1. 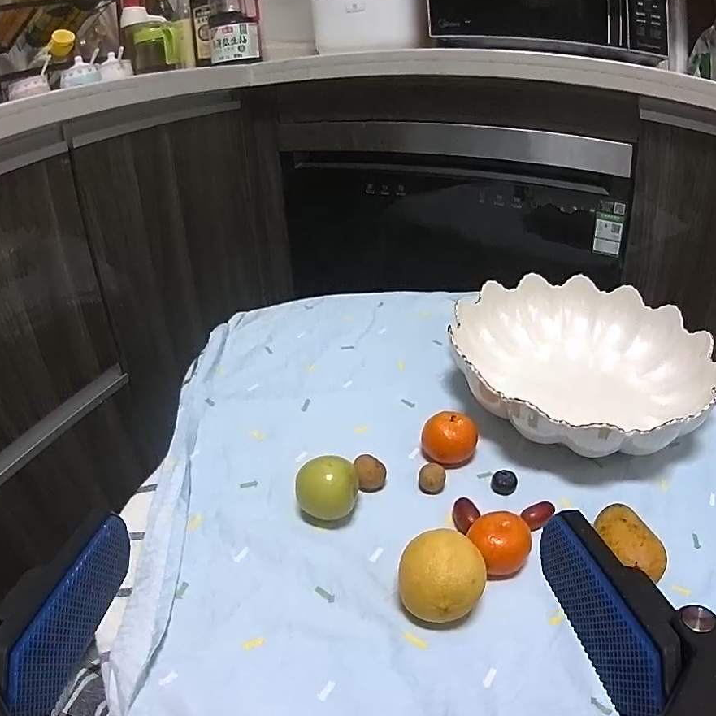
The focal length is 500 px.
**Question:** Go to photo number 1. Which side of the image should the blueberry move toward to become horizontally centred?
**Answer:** Left

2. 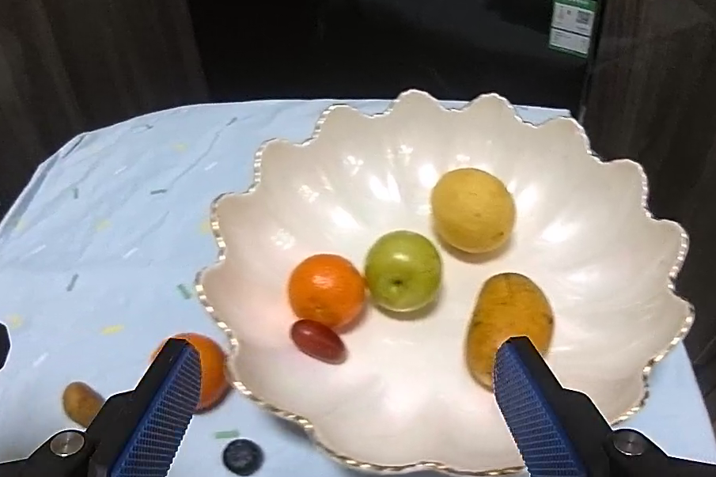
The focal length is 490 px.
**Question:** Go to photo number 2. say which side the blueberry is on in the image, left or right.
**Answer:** Left

